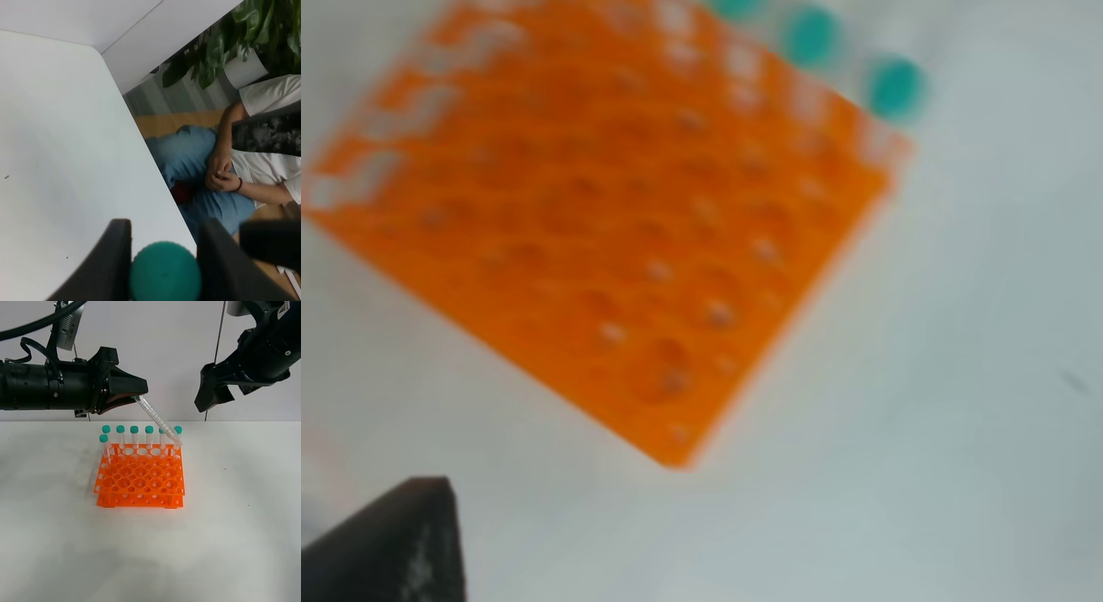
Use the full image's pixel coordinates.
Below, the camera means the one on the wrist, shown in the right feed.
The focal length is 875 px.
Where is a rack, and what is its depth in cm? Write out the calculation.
Location: (592, 237)
Edge pixels: (414, 47), (792, 309)
Apparent size = sqrt((792 - 414)**2 + (309 - 47)**2) = 460 px
Actual size ~ 19.1 cm
Depth = focal length * actual size / apparent size = 875 * 19.1 / 460 = 36.3 cm
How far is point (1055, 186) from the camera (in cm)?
43.1
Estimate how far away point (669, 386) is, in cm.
36.0
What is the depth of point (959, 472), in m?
0.404
